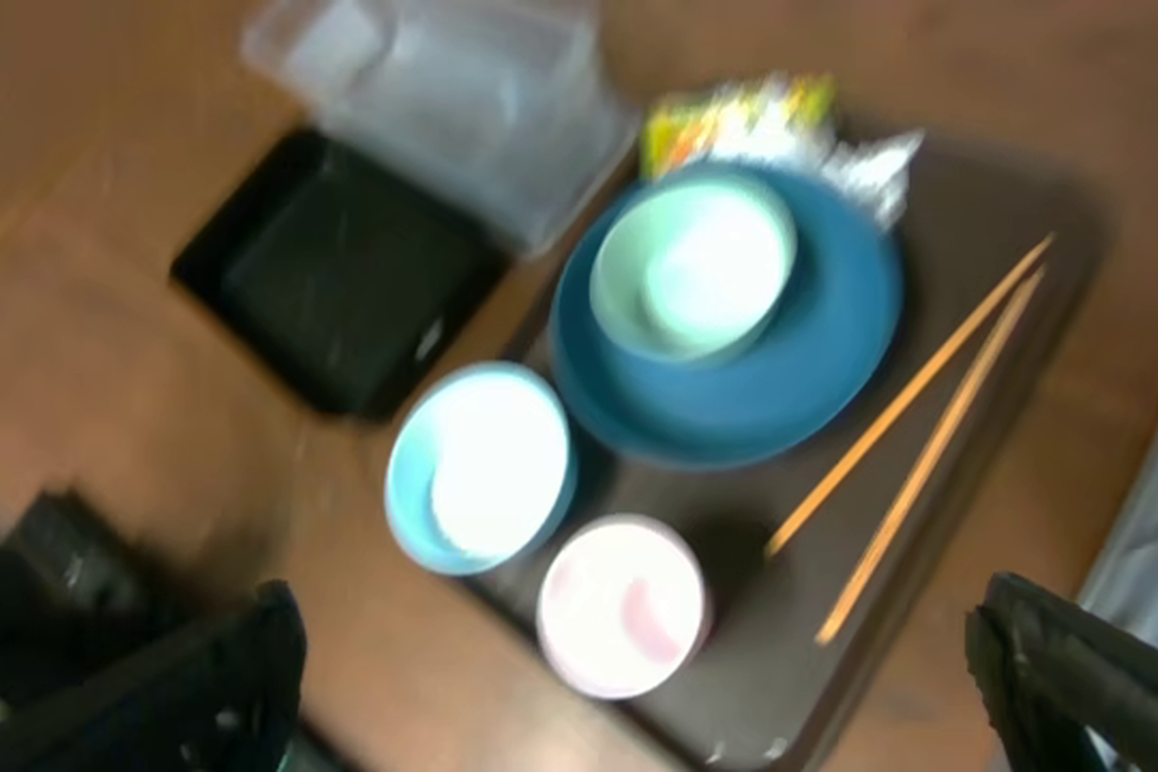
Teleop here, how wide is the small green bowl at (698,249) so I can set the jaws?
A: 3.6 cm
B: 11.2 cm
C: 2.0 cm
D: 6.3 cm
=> B
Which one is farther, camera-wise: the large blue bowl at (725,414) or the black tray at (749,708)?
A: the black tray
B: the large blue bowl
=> B
